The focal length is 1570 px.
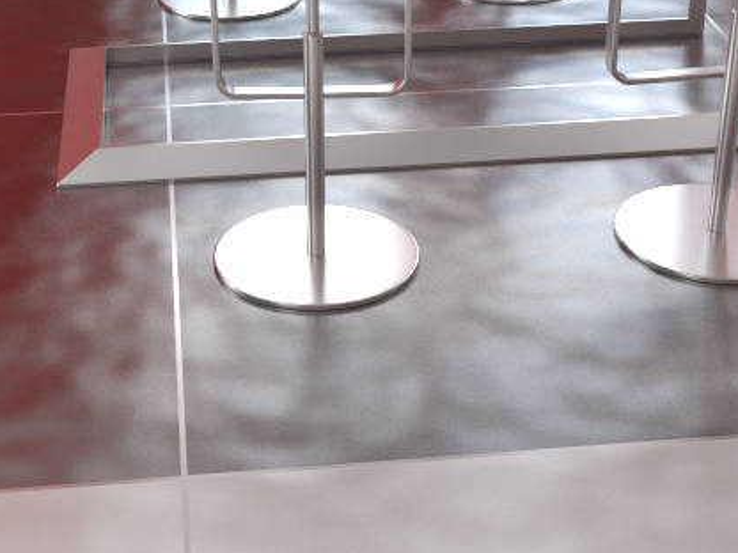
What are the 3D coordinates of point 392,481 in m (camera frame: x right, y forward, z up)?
(0.04, 2.56, -0.33)

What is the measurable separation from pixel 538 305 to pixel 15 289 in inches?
40.2

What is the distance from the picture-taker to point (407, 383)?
110 inches

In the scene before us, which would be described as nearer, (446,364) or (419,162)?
(446,364)

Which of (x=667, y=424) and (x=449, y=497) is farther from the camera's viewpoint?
(x=667, y=424)

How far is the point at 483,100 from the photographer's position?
3.87 metres

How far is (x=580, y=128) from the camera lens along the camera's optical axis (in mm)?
3631

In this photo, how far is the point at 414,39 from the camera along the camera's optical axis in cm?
414

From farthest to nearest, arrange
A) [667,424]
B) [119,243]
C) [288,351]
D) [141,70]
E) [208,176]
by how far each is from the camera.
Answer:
[141,70] → [208,176] → [119,243] → [288,351] → [667,424]

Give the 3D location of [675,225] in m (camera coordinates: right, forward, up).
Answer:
(0.64, 3.29, 0.11)

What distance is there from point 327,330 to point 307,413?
271 millimetres

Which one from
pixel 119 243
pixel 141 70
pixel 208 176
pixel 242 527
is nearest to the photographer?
pixel 242 527

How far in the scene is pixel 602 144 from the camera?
11.8ft

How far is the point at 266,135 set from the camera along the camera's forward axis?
3696 millimetres

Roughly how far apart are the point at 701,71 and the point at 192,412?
1317mm

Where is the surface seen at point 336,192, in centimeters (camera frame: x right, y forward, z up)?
(-7, 344, 19)

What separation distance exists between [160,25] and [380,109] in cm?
82

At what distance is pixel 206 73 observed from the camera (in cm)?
402

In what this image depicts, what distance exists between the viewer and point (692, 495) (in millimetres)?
2534

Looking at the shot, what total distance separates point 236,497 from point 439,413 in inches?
15.9

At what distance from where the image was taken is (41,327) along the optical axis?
9.71 ft

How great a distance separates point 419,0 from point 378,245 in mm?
1466

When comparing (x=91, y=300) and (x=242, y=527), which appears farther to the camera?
(x=91, y=300)
